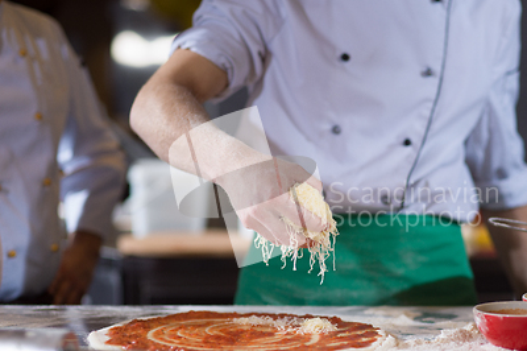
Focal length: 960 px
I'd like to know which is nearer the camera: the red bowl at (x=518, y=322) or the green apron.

the red bowl

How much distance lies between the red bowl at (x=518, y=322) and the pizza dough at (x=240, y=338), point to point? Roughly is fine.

12 in

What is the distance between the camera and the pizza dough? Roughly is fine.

43 in

